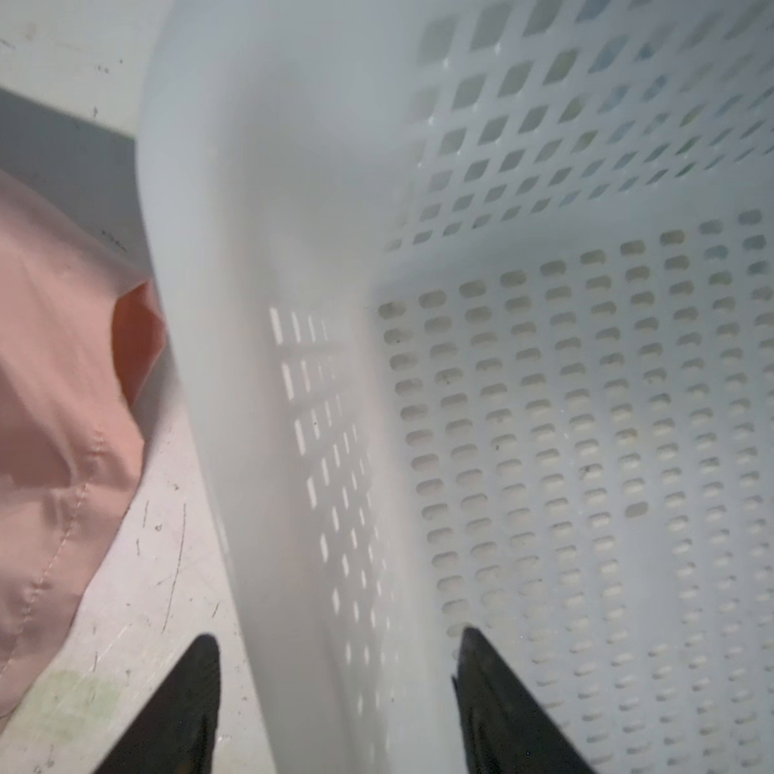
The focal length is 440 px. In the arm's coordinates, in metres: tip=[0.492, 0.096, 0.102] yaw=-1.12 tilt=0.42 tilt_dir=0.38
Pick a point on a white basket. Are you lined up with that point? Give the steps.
White basket: at (568, 409)
Where the gripper would land: (321, 527)
Gap right in the picture ~ 0.097 m
Gap up in the picture ~ 0.044 m
Picture right, in the arm's axes = (cos(yaw), sin(yaw)) = (cos(-1.12), sin(-1.12)) = (0.436, -0.900)
Picture up, in the arm's axes = (-sin(yaw), cos(yaw)) = (0.900, 0.436)
Move = gap right * picture right + gap up * picture up = 0.097 * (0.436, -0.900) + 0.044 * (0.900, 0.436) = (0.082, -0.068) m
Goal = tip + move = (0.492, 0.096) + (0.082, -0.068) = (0.574, 0.028) m
Distance to move = sqrt(0.082**2 + (-0.068)**2) = 0.107 m
Lined up (within 0.02 m)? 0.107 >= 0.02, so no
